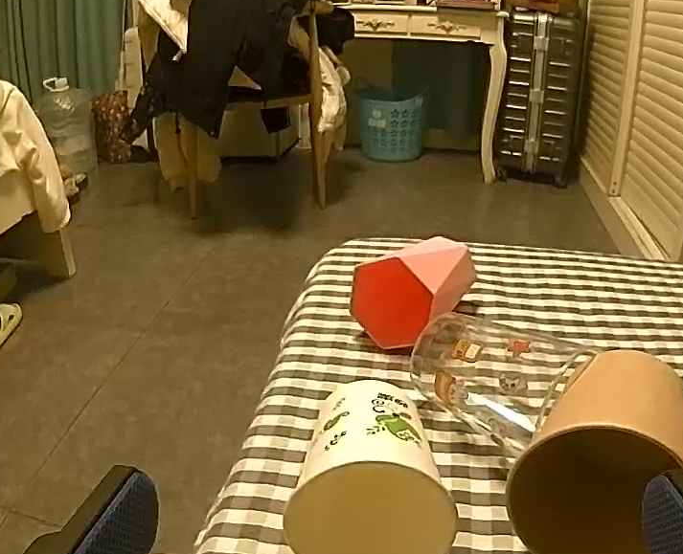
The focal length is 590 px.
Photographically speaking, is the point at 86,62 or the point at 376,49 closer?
the point at 376,49

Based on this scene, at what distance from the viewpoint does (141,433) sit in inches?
41.18

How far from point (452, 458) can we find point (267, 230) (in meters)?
1.631

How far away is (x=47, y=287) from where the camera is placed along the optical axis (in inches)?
62.03

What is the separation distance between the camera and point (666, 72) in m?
1.413

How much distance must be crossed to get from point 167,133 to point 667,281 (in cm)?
184.3

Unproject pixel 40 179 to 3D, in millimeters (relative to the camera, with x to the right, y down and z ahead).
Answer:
(-790, -259, 1388)

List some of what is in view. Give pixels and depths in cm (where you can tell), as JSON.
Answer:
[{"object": "clear glass", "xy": [488, 383]}, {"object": "pink faceted cup", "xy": [413, 287], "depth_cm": 37.8}, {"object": "brown paper cup", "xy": [598, 474], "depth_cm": 26.2}]

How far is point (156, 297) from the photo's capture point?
151.1 centimetres

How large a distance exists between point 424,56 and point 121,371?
6.314 feet

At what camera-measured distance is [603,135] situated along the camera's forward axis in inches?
80.02

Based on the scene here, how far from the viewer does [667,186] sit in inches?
54.72

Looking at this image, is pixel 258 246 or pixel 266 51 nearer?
pixel 266 51

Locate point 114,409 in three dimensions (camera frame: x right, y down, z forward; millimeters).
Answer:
(-461, 259, 1106)

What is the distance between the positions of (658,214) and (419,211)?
2.751ft

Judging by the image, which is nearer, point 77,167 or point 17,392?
point 17,392

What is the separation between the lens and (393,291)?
0.386 metres

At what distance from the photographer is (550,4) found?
201.2cm
